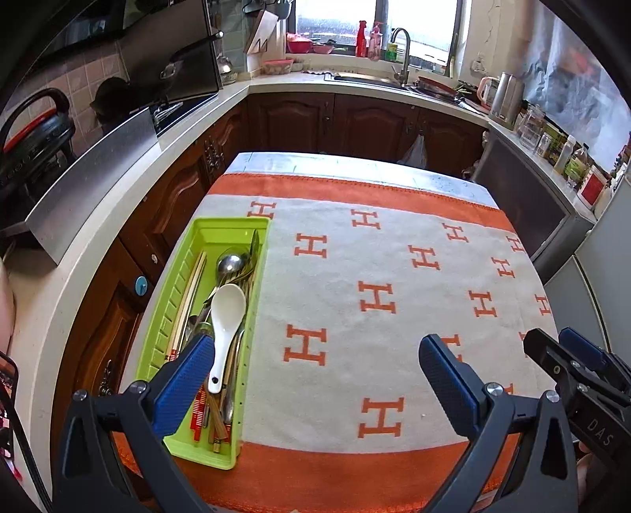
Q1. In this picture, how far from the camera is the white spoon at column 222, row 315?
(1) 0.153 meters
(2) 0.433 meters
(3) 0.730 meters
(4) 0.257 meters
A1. 4

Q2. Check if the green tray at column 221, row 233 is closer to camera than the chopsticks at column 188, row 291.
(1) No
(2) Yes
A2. 1

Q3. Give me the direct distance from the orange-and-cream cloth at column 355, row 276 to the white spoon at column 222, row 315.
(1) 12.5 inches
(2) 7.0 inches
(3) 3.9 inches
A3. 2

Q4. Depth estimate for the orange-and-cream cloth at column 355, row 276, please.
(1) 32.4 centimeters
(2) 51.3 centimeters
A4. 1

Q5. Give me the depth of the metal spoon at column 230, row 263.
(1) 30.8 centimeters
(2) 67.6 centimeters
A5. 1

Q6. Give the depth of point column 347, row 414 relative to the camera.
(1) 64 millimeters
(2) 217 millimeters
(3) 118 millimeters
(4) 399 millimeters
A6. 2

